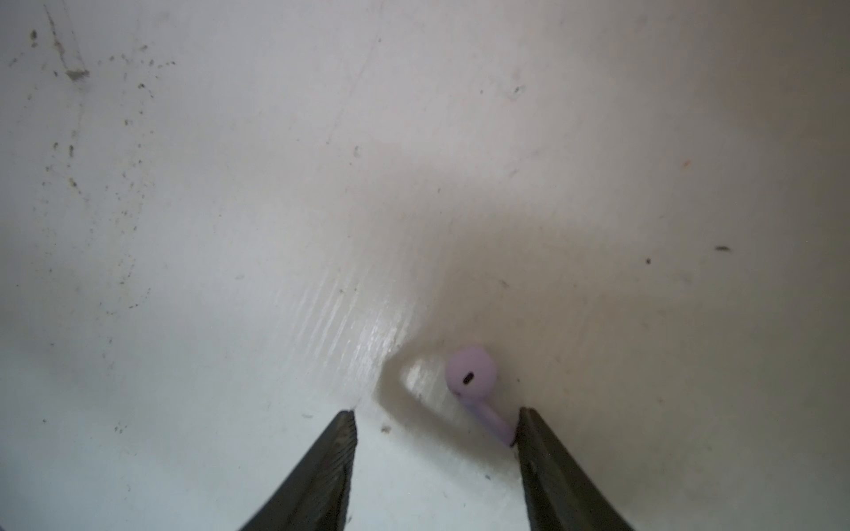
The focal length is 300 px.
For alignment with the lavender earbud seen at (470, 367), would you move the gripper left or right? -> Right
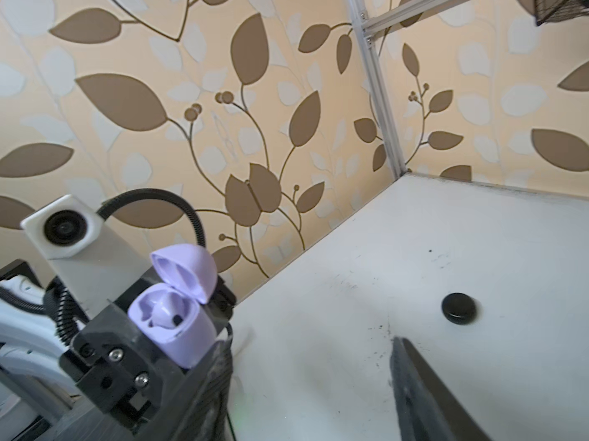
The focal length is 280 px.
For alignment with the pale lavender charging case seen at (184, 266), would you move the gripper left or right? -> Left
